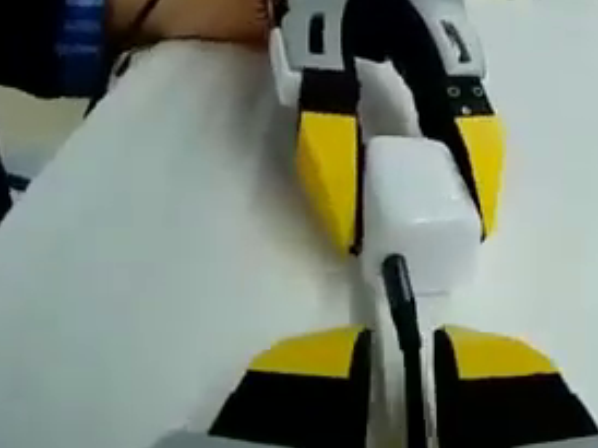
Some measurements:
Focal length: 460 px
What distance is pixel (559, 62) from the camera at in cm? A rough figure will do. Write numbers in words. thirty-six centimetres
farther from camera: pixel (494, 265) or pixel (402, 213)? pixel (494, 265)
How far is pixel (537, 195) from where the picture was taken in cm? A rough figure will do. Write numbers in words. twenty centimetres
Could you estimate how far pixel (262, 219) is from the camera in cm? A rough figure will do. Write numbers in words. eighteen centimetres
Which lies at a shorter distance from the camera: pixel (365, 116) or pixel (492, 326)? pixel (492, 326)
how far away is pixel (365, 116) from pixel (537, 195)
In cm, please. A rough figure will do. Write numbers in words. ten centimetres
